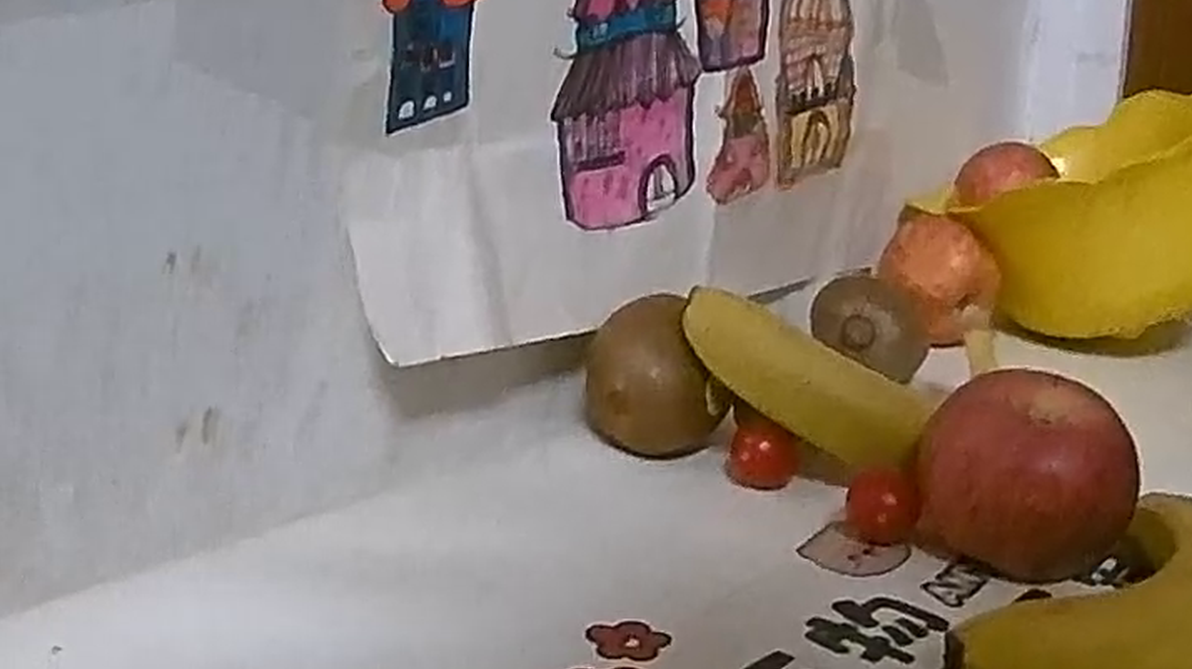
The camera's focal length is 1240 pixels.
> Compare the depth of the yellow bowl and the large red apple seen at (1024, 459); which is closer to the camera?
the large red apple
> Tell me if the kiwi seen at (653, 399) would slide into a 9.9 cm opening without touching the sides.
yes
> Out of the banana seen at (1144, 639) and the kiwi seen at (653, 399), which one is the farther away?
the kiwi
